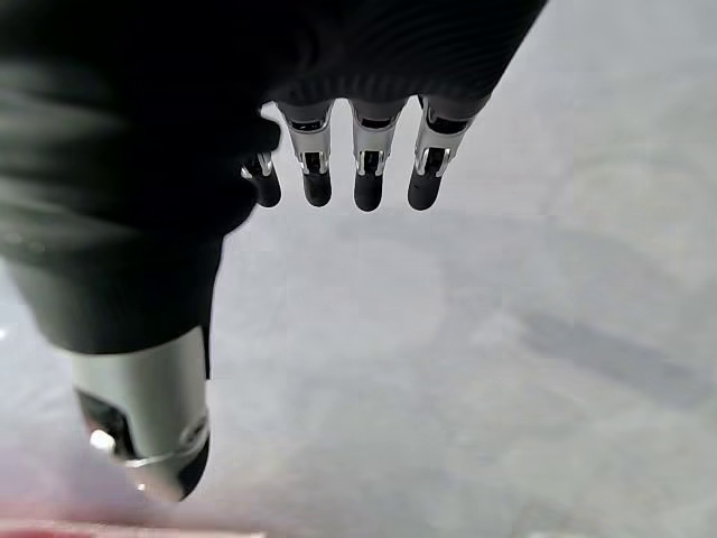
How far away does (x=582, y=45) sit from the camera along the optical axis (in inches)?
9.43

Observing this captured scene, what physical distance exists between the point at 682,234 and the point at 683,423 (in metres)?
0.235

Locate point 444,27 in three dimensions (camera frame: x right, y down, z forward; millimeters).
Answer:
(19, -46, 64)

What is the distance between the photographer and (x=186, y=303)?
6.4cm

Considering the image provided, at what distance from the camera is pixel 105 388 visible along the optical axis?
63 mm

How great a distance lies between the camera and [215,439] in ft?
0.958

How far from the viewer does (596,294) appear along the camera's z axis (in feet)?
1.023

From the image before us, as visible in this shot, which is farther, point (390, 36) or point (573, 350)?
point (573, 350)

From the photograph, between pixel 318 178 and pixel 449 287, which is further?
pixel 449 287

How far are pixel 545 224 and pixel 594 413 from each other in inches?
8.59

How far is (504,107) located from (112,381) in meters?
0.275

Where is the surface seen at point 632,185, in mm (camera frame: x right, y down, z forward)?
(233, -79, 282)

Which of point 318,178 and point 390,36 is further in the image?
point 318,178

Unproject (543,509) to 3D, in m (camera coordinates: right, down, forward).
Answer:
(0.230, 0.253, 0.400)

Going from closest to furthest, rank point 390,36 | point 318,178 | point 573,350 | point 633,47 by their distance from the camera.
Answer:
point 390,36 < point 318,178 < point 633,47 < point 573,350

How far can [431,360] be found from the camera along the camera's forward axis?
0.304m

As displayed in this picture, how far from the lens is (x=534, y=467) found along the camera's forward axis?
373 mm

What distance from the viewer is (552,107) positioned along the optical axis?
0.250 metres

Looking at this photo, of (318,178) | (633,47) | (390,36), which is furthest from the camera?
(633,47)

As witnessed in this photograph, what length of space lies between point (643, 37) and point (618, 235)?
0.144m

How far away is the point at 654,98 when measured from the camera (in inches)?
10.28

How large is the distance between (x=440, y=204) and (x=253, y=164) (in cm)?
16.3
